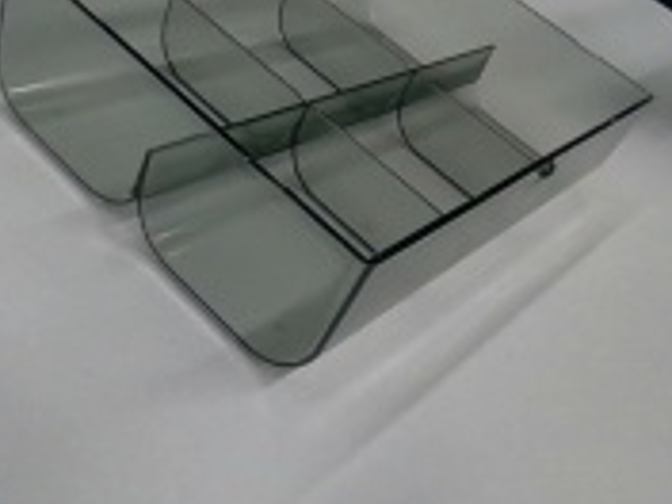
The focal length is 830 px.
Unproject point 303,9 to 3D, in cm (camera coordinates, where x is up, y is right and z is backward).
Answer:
(9.2, -1.3, -31.7)

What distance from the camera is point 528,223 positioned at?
0.294 m

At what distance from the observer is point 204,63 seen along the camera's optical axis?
10.23 inches

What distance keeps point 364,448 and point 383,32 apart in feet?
0.702

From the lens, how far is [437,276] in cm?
25.0

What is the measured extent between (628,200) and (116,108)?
22.1 centimetres

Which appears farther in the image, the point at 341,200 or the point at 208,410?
the point at 341,200

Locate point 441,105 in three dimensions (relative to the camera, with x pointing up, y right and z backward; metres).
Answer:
(0.055, 0.039, -0.313)

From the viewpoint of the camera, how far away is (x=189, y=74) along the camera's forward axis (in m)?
0.265

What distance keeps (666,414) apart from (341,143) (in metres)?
0.126

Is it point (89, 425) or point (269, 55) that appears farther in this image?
point (269, 55)

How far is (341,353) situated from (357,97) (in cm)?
9.1

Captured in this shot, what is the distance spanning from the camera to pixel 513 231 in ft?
0.938

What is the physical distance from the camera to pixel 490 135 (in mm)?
323

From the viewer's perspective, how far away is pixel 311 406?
0.195 metres

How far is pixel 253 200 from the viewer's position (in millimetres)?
178

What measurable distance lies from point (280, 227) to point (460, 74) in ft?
0.538

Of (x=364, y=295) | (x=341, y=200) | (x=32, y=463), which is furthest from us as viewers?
(x=341, y=200)

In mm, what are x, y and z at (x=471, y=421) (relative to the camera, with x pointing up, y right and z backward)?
(-43, 34, -212)

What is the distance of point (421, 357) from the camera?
223 millimetres

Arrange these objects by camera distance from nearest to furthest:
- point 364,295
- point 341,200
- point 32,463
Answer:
point 32,463 → point 364,295 → point 341,200

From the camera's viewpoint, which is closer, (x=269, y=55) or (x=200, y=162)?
(x=200, y=162)
